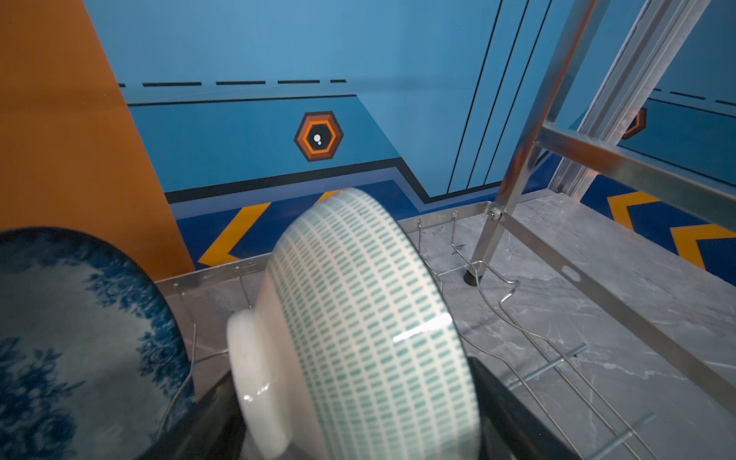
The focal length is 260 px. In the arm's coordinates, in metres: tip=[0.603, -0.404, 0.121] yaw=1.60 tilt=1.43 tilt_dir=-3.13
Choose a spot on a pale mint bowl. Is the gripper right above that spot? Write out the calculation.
Pale mint bowl: at (358, 319)
Where the gripper would land: (360, 371)
Offset right in the image ≈ -0.004 m
Offset up in the image ≈ -0.010 m (as if seen from straight overhead; perspective puts the point's pixel above the landing spot)
Image right, in the arm's axes = (cos(yaw), sin(yaw)) = (cos(1.60), sin(1.60)) = (-0.029, 1.000)
Image up, in the arm's axes = (-sin(yaw), cos(yaw)) = (-1.000, -0.029)
Move = offset right × image right + offset up × image up = -0.004 × (-0.029, 1.000) + (-0.010) × (-1.000, -0.029) = (0.010, -0.004) m
Goal = tip + move = (0.603, -0.404) + (0.010, -0.004) = (0.613, -0.408) m
Distance to move = √(0.010² + (-0.004)²) = 0.011 m
Lined up (within 0.02 m)? 0.011 < 0.02, so yes
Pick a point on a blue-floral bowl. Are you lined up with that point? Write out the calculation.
Blue-floral bowl: at (59, 338)
Where the gripper would land: (360, 371)
Offset right in the image ≈ -0.126 m
Offset up in the image ≈ 0.015 m
Image right, in the arm's axes = (cos(yaw), sin(yaw)) = (cos(1.60), sin(1.60)) = (-0.029, 1.000)
Image up, in the arm's axes = (-sin(yaw), cos(yaw)) = (-1.000, -0.029)
Move = offset right × image right + offset up × image up = -0.126 × (-0.029, 1.000) + 0.015 × (-1.000, -0.029) = (-0.011, -0.126) m
Goal = tip + move = (0.603, -0.404) + (-0.011, -0.126) = (0.592, -0.530) m
Distance to move = √((-0.011)² + (-0.126)²) = 0.126 m
Lined up (within 0.02 m)? 0.126 ≥ 0.02, so no
